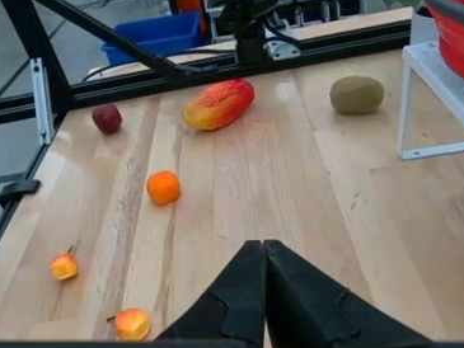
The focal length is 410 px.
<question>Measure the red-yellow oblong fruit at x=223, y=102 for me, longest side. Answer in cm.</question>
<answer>About 11.6 cm</answer>
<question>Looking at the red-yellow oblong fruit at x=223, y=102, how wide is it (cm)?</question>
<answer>About 6.4 cm</answer>
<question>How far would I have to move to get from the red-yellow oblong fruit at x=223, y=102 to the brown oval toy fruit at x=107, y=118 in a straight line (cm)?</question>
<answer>About 19.4 cm</answer>
